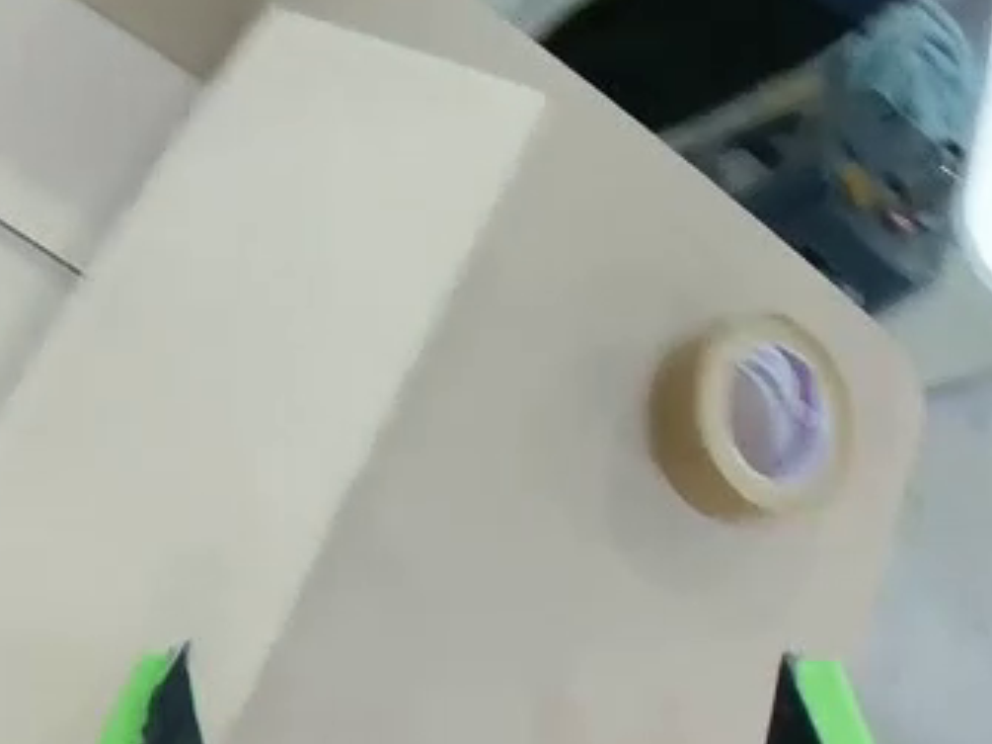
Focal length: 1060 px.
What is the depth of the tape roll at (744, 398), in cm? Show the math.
Physical size: about 10.5 cm
Edges: (749, 321), (749, 514)
Apparent size = 514 - 321 = 193 px
Depth = focal length * physical size / apparent size = 1060 * 10.5 / 193 = 57.7 cm
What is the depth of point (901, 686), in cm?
176.1
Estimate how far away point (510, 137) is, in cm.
40.4
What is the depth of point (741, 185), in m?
1.616
